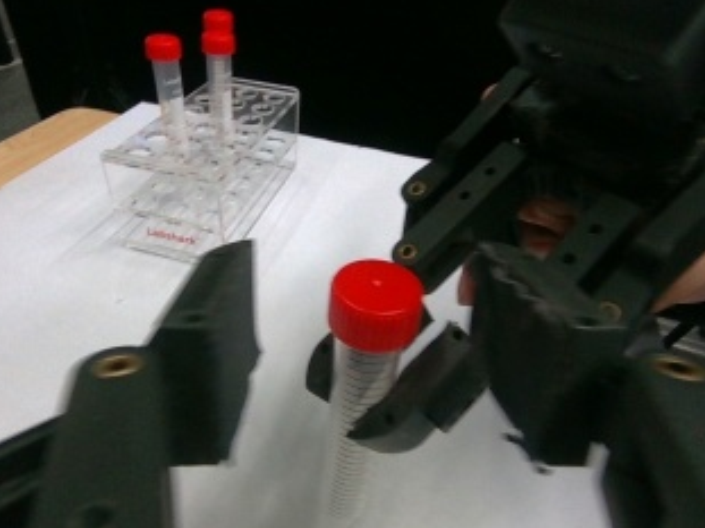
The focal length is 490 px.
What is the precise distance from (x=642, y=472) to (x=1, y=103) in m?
2.40

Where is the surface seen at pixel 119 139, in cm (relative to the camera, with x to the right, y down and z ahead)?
(-22.7, -12.1, 46.2)

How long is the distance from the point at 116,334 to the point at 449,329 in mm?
225

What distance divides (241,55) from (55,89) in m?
0.59

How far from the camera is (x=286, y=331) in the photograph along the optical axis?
0.971 ft

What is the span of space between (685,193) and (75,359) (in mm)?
281

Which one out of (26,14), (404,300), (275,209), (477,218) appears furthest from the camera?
(26,14)

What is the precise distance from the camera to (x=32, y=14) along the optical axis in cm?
113.5

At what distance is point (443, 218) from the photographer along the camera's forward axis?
0.15m

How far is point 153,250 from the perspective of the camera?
0.34m

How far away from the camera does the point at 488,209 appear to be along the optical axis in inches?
5.99

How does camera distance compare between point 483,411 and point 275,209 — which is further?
point 275,209

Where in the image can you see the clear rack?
[207,162]

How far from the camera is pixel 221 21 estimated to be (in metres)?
0.36

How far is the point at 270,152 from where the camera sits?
407mm

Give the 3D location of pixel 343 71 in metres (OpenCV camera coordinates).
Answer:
(-0.020, -0.380, 0.970)

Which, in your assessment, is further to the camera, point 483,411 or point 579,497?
point 483,411

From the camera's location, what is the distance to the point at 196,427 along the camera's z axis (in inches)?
3.16
